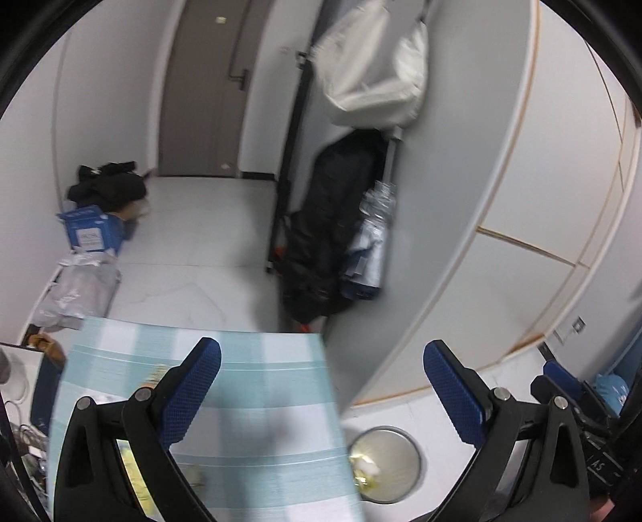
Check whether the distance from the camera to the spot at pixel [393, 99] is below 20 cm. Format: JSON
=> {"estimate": false}
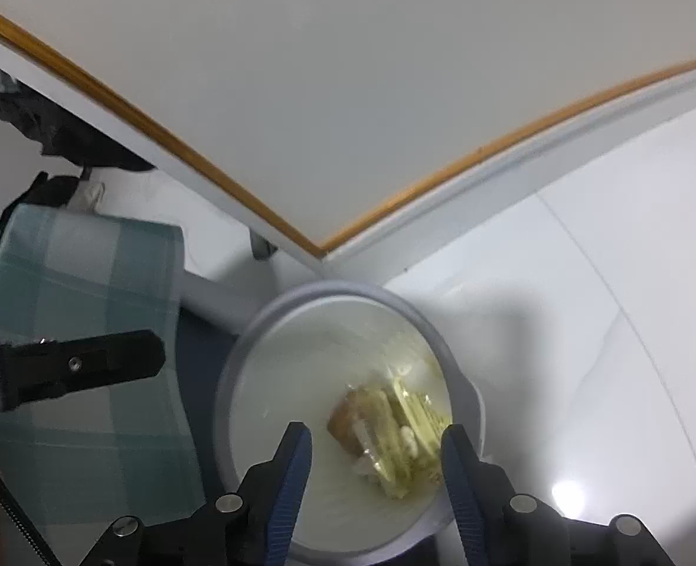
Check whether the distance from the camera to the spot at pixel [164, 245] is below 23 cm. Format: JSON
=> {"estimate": false}
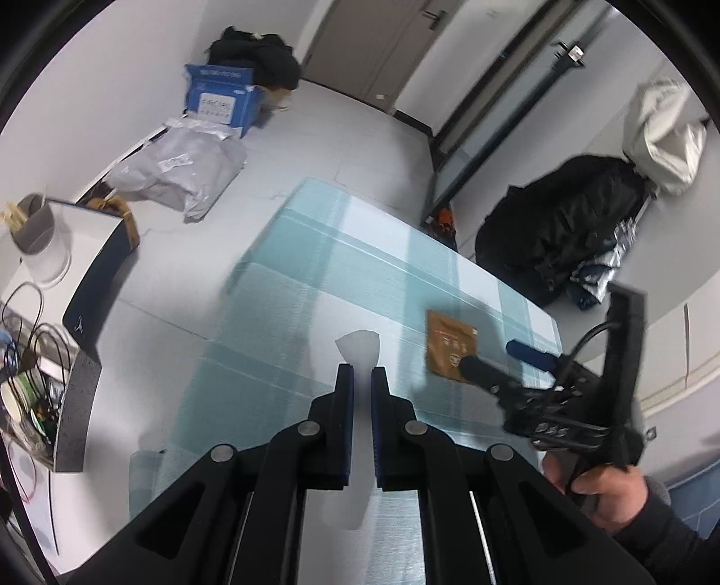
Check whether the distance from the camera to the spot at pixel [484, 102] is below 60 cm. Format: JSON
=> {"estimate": false}
